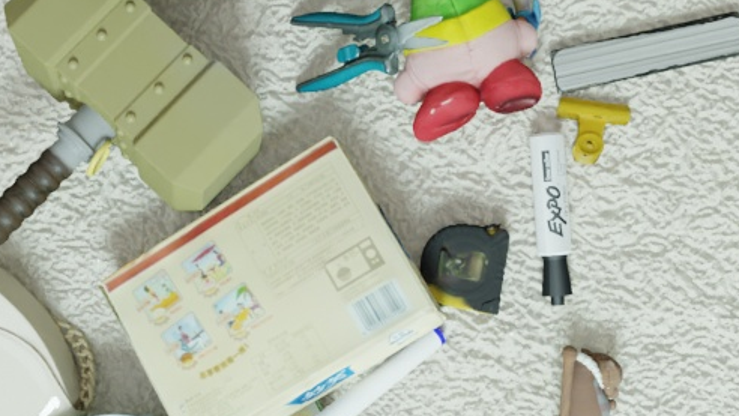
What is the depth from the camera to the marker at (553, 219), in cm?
100.4
